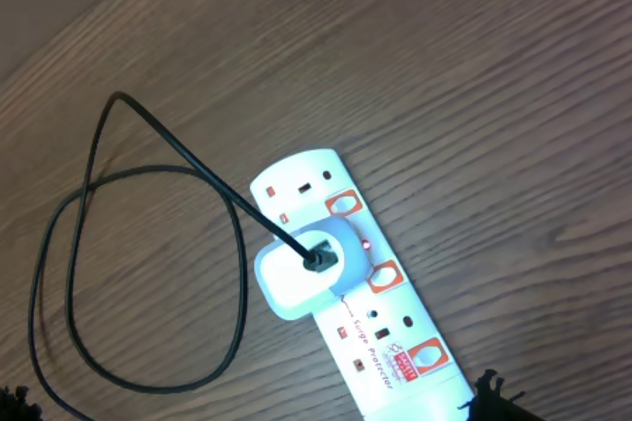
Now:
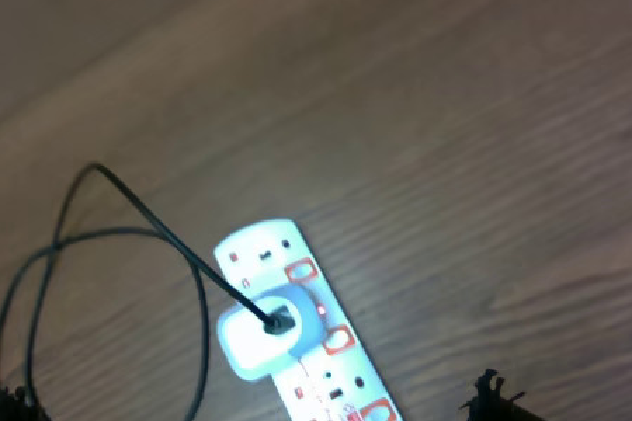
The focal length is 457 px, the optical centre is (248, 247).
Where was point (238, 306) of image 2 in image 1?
[277, 242]
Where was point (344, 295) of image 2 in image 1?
[392, 228]
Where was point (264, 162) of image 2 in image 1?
[302, 86]
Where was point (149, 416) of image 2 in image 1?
[189, 355]
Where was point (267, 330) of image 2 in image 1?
[308, 266]
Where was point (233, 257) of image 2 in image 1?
[270, 191]
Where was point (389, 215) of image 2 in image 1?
[444, 139]
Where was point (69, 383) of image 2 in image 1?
[110, 324]
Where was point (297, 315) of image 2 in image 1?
[339, 250]
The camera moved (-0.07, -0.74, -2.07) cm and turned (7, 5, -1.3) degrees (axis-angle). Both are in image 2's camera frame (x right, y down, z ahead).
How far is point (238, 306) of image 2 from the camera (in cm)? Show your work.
In image 1: (277, 242)
Lens distortion: small
With the camera's turn undone = (277, 242) rotated by (-7, -5, 1.3) degrees = (237, 298)
Disparity in y = 298 - 306 = -8 px, too small to triangulate
Depth ≈ 30.6 cm
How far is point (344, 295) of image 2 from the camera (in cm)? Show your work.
In image 1: (392, 228)
Lens distortion: small
With the camera's turn undone = (392, 228) rotated by (-7, -5, 1.3) degrees = (349, 287)
Disparity in y = 287 - 295 = -8 px, too small to triangulate
Depth ≈ 34.2 cm
